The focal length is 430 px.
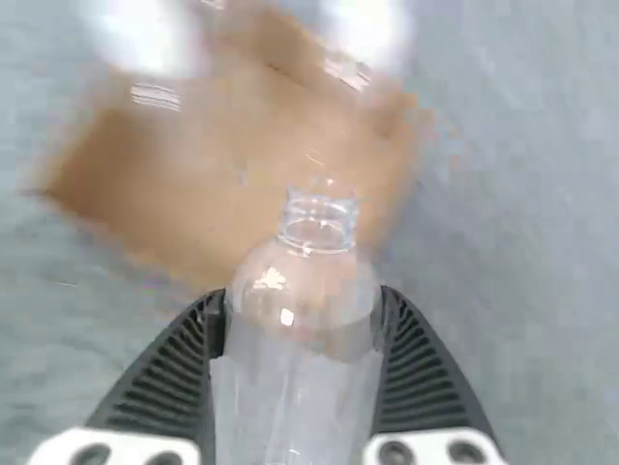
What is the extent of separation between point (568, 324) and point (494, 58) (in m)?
0.20

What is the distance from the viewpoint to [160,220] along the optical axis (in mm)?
277

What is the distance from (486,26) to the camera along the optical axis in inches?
13.52

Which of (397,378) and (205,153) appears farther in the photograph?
(205,153)

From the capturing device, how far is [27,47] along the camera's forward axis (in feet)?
0.97

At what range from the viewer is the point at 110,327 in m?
0.26

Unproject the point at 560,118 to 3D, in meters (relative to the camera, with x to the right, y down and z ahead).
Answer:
(0.179, -0.085, 0.324)

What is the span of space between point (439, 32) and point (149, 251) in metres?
0.27

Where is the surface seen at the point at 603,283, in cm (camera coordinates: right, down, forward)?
(18.9, 3.3, 29.0)

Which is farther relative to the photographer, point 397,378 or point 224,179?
point 224,179

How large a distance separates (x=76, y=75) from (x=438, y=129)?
24.8 centimetres

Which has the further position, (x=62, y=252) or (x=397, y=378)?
(x=62, y=252)

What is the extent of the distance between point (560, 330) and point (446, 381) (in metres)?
0.23

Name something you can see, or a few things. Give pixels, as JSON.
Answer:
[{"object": "clear bottle", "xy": [302, 330]}]

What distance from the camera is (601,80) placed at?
0.34m

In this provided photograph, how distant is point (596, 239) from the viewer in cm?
29.8

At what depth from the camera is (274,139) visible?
0.974ft

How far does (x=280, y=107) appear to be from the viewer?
0.988 ft
